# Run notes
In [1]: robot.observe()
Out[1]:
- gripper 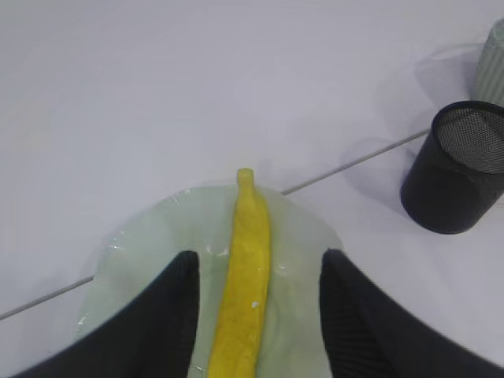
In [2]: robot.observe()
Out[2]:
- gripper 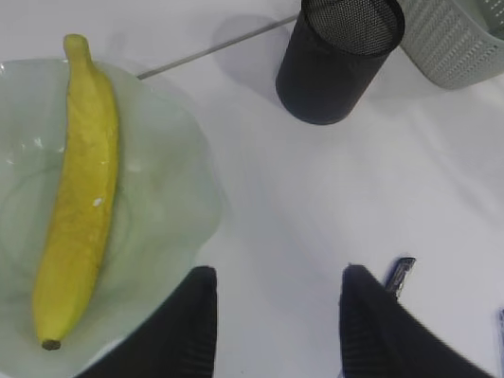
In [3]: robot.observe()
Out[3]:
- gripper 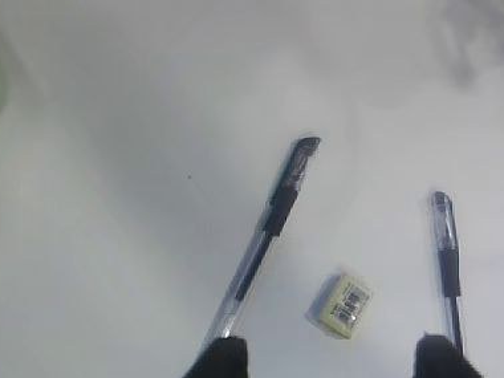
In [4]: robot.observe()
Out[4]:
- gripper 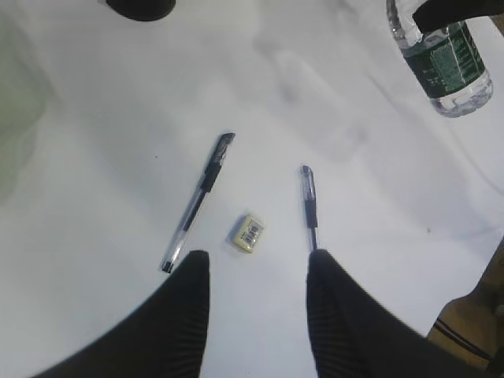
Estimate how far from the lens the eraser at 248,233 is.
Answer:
roughly 37.1 centimetres
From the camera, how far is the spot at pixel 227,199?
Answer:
roughly 38.2 centimetres
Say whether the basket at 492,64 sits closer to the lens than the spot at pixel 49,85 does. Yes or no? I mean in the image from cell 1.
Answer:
yes
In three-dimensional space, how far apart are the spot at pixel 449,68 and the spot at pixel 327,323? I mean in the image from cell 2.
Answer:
roughly 25.8 centimetres
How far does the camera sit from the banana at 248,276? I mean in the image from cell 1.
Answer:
roughly 32.0 centimetres
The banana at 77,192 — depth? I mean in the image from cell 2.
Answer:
roughly 32.2 centimetres
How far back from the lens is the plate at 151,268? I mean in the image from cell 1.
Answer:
roughly 35.0 centimetres
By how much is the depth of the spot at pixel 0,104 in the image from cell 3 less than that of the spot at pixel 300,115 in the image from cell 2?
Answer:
6.1 centimetres
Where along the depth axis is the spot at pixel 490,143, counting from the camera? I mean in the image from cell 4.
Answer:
roughly 56.1 centimetres
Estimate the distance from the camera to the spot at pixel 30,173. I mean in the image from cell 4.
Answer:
roughly 32.0 centimetres
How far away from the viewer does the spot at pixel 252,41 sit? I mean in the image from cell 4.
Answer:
roughly 43.8 centimetres
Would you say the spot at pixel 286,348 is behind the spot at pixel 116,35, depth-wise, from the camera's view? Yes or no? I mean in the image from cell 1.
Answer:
no
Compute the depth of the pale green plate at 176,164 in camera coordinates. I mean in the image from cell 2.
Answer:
roughly 35.9 centimetres
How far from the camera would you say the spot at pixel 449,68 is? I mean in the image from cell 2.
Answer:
roughly 42.6 centimetres
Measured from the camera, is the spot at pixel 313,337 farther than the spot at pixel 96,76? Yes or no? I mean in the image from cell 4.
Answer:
no
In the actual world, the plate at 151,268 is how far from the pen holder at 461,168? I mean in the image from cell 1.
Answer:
roughly 27.4 centimetres
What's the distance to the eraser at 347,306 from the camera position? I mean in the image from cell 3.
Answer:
roughly 36.6 centimetres
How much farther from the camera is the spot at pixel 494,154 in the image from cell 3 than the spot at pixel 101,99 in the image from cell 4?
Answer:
7.8 centimetres
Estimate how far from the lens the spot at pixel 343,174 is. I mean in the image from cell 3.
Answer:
roughly 39.9 centimetres
